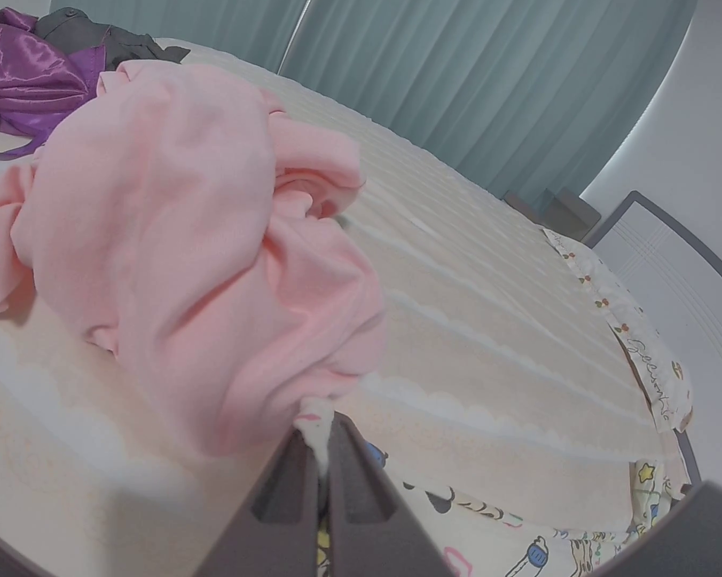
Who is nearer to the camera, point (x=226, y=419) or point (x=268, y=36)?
point (x=226, y=419)
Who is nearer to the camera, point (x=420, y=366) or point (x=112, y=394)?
point (x=112, y=394)
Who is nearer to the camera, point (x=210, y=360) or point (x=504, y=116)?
point (x=210, y=360)
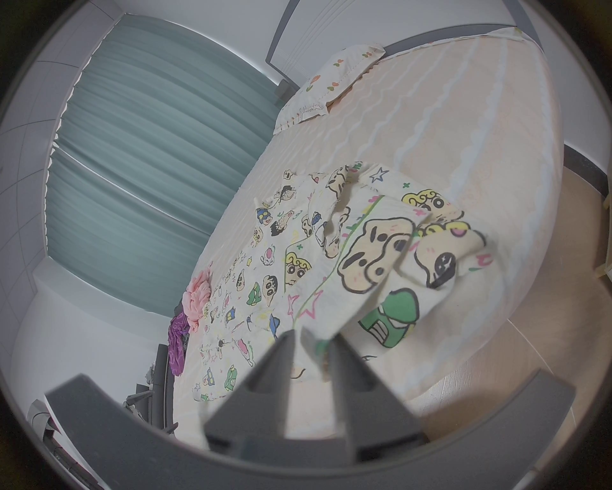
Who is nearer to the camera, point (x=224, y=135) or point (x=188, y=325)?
point (x=188, y=325)
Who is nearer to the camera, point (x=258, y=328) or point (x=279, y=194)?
point (x=258, y=328)
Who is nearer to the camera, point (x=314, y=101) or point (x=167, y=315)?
point (x=314, y=101)
